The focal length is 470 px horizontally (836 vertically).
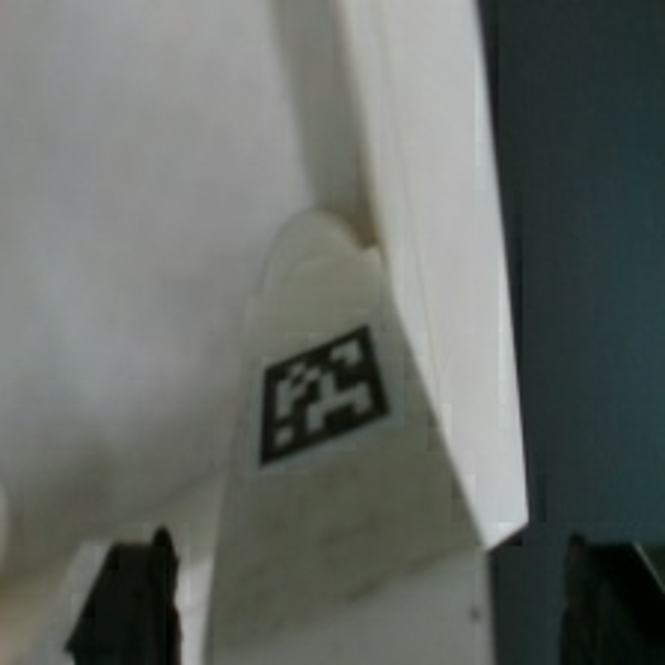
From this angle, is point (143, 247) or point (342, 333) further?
point (143, 247)

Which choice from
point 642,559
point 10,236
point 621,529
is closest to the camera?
point 642,559

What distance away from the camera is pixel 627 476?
0.17 metres

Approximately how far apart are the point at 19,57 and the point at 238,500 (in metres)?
0.10

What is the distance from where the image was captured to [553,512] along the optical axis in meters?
0.17

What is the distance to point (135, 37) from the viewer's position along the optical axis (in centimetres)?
12.0

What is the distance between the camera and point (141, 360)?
137 millimetres

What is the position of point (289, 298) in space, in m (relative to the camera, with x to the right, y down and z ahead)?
(-0.011, -0.004, 0.106)

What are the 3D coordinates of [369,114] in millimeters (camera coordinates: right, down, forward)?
(7, -27, 106)

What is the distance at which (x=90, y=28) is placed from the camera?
0.12 metres

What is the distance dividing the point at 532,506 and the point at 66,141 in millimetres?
160

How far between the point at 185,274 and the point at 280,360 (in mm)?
56

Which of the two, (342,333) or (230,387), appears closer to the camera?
(342,333)

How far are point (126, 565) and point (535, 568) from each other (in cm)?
14.7

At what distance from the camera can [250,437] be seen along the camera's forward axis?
77 millimetres

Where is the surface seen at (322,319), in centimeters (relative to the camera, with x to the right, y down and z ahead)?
(-0.3, -0.1, 9.6)

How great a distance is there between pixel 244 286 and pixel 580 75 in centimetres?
10.4

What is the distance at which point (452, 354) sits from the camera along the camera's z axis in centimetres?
12.0

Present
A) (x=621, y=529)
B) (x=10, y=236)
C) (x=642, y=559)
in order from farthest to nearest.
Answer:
(x=621, y=529) > (x=10, y=236) > (x=642, y=559)

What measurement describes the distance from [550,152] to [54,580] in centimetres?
16.7

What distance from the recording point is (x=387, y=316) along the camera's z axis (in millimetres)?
90

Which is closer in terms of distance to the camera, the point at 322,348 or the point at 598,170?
the point at 322,348

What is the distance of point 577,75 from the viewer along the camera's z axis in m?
0.14
